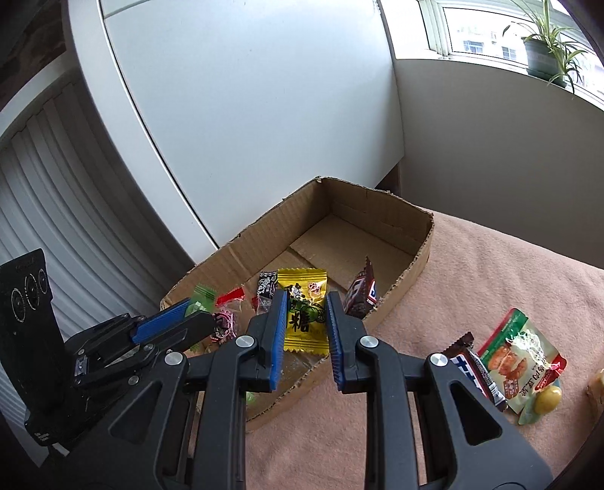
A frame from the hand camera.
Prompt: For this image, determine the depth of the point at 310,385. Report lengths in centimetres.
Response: 15.6 cm

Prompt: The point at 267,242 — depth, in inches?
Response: 11.2 in

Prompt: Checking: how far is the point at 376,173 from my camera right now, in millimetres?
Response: 575 mm

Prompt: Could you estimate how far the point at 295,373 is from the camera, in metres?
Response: 0.183 m

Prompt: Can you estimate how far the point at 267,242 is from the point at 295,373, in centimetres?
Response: 15.9 cm

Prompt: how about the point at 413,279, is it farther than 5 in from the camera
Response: Yes

